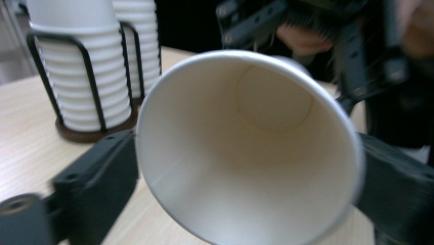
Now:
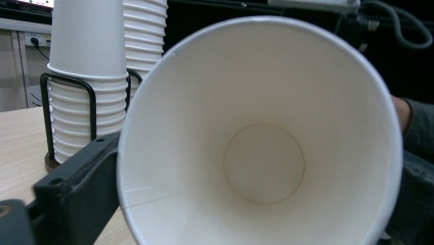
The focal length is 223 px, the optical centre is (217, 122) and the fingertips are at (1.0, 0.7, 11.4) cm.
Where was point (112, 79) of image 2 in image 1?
[103, 32]
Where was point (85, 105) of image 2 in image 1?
[80, 65]
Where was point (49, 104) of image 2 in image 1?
[44, 68]
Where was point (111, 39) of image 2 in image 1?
out of view
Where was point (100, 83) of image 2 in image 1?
[91, 38]
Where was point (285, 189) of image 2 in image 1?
[293, 120]
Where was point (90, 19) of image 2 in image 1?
out of view
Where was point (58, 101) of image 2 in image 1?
[52, 63]
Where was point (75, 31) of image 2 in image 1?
out of view
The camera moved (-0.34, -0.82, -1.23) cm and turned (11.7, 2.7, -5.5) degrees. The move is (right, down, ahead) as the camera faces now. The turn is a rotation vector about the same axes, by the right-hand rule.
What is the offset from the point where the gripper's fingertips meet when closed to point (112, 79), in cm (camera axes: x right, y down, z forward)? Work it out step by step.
In image 1: (103, 32)
Lens distortion: small
Without the rotation = (103, 32) rotated by (-11.7, -2.7, 5.5) degrees = (104, 70)
Parallax in y = 70 - 79 = -9 px, too small to triangulate
Depth ≈ 25.4 cm
Right of the camera = (x - centre x) · depth / focal length = (112 - 217) · 25.4 / 223 = -12.0 cm
Down from the camera = (y - centre y) · depth / focal length = (79 - 122) · 25.4 / 223 = -4.9 cm
Offset = (right, down, depth) - fingertips = (-12.0, -4.9, 25.4) - (1.0, 0.7, 11.4) = (-13.0, -5.6, 14.0) cm
Between the fingers? no
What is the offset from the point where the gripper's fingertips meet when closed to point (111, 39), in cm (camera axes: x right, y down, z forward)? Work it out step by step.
In image 1: out of view, so can't triangulate
Depth ≈ 24.6 cm
Right of the camera ≈ -11.8 cm
Down from the camera ≈ -9.3 cm
Offset = (right, down, depth) - fingertips = (-11.8, -9.3, 24.6) - (1.0, 0.7, 11.4) = (-12.8, -10.0, 13.2) cm
Between the fingers? no
